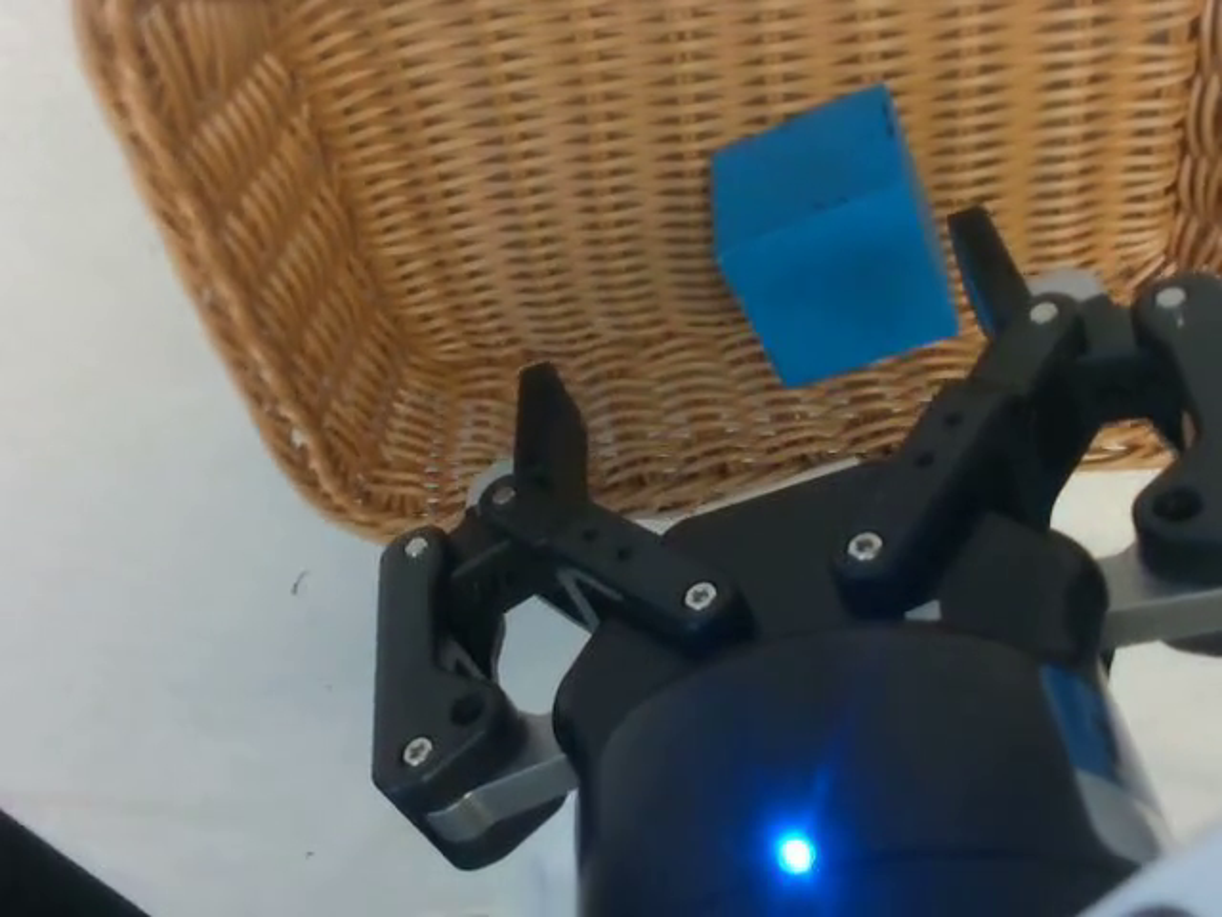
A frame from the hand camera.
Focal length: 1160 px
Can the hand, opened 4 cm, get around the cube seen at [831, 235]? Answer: no
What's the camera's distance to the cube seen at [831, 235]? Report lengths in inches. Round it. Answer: 11 in.
